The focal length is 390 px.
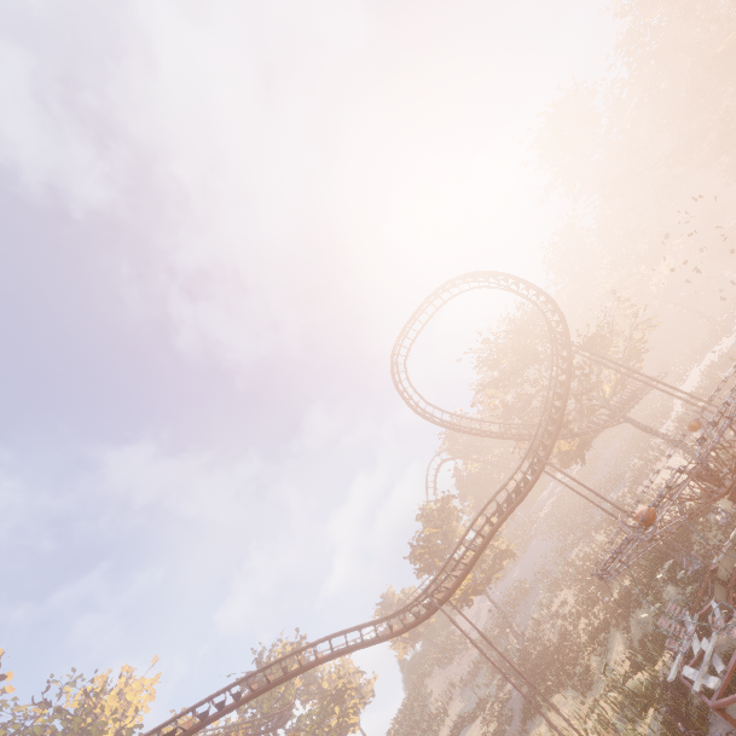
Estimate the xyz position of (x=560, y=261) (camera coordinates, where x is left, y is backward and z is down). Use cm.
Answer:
(-3130, -6354, -1731)

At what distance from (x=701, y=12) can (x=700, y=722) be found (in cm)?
7376

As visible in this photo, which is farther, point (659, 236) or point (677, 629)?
point (659, 236)

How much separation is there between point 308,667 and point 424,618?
7054mm

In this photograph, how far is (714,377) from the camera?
38.6 m

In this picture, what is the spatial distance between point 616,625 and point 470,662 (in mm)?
32019

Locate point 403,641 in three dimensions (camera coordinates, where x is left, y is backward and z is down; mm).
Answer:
(-5139, -56348, 40180)

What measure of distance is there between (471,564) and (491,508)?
5385 cm

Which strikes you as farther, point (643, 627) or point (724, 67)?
point (724, 67)

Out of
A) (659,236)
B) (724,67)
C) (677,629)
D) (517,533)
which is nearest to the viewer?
(677,629)

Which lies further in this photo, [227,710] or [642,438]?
[642,438]

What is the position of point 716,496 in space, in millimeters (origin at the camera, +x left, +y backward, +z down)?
(-11323, -12620, 4173)

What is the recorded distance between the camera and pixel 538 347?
39174mm

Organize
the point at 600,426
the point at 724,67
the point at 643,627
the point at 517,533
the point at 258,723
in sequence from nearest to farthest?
1. the point at 643,627
2. the point at 600,426
3. the point at 258,723
4. the point at 724,67
5. the point at 517,533

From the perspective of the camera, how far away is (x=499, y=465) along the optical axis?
57458 millimetres

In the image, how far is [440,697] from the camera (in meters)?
48.5

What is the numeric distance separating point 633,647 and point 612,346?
2388 centimetres

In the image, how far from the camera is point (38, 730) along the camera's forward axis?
36.1m

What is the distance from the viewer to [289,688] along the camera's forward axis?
42.2 meters

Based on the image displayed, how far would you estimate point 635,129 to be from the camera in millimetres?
66201

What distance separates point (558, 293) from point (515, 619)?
4695cm

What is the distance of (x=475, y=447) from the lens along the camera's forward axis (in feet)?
252

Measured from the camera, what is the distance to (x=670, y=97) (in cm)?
5235
